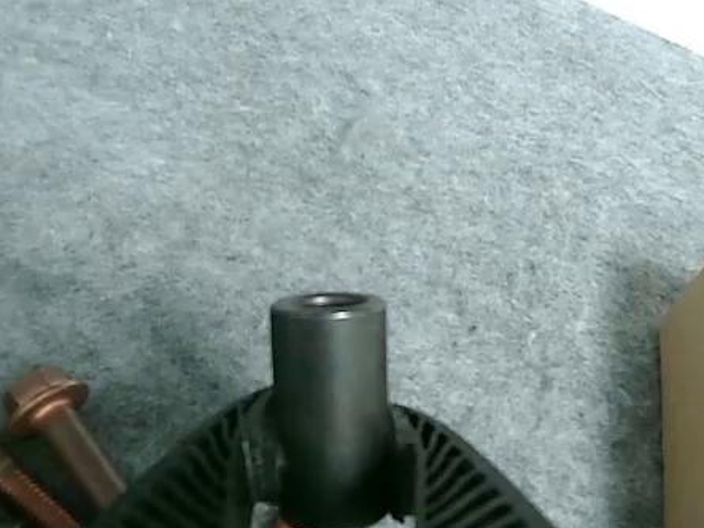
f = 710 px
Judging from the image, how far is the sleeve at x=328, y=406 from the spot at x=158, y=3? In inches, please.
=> Roughly 9.3 inches
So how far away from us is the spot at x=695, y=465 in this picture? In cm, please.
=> Roughly 19.1 centimeters
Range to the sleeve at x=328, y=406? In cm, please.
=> Roughly 11.2 centimeters
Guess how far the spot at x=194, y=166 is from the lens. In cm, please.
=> Roughly 24.2 centimeters
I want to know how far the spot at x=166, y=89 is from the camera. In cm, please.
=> Roughly 26.4 centimeters
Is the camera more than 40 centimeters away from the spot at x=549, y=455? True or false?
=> False
